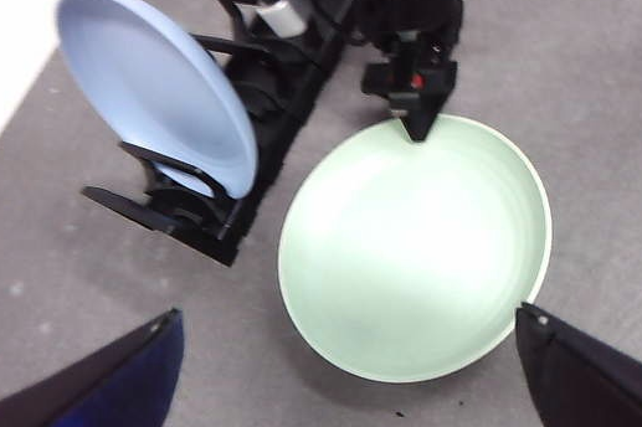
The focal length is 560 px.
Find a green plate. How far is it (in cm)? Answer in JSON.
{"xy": [417, 253], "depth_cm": 41.5}
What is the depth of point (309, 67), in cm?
50.6
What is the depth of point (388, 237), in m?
0.431
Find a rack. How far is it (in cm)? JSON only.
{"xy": [193, 205], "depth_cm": 49.9}
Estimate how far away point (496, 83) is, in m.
0.444
